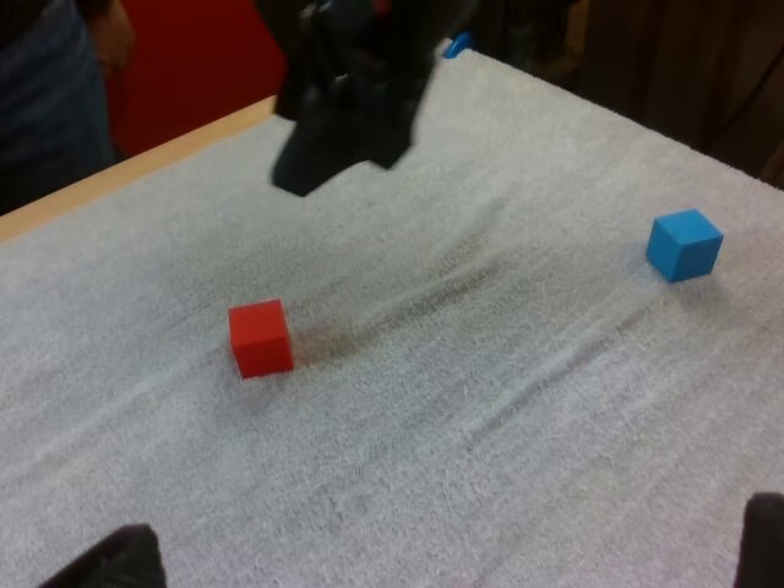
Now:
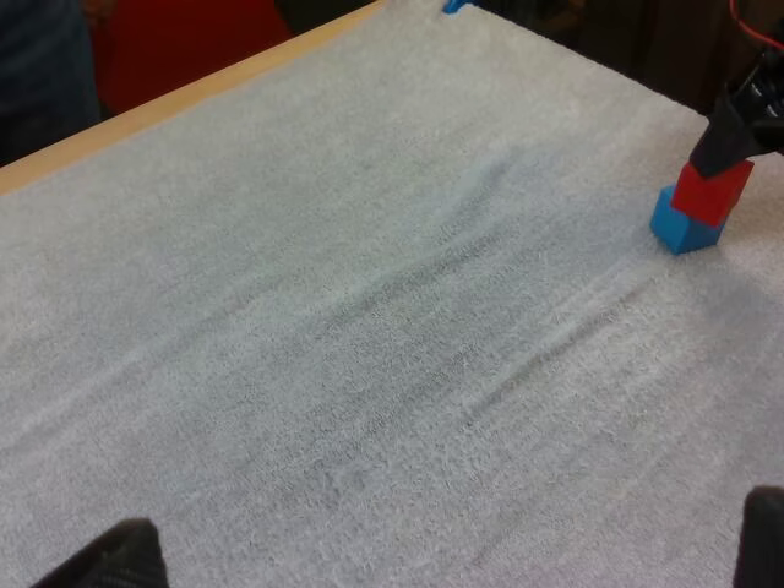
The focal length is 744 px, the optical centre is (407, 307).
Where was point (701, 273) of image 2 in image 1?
[695, 301]
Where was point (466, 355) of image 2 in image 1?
[466, 382]
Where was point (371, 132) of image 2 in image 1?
[374, 171]
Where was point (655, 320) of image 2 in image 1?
[651, 347]
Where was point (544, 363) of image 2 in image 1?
[542, 389]
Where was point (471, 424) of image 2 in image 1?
[471, 449]
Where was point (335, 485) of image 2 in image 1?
[338, 510]
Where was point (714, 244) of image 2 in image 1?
[708, 273]
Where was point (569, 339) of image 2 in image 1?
[566, 366]
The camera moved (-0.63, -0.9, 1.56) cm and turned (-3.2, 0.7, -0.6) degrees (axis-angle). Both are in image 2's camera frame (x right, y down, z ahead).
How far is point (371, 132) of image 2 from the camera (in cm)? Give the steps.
In image 1: (374, 171)
Lens distortion: small
With the camera's turn undone = (374, 171) rotated by (3.2, -0.7, 0.6) degrees = (366, 127)
Disparity in x = 366 - 371 = -5 px, too small to triangulate
Depth: about 71.0 cm
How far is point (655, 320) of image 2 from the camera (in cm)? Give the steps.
In image 1: (651, 347)
Lens distortion: small
With the camera's turn undone = (651, 347) rotated by (3.2, -0.7, 0.6) degrees = (640, 308)
Disparity in x = 640 - 655 = -15 px
Pixels from centre = 640 - 407 = 233 px
Depth = (focal length * move right - pixels from centre * move ahead) / disparity = (744 * (-0.63) - 233 * 1.56) / (-15) = (-468.72 - 363.48) / (-15) = -832.2 / (-15) = 55.5 cm
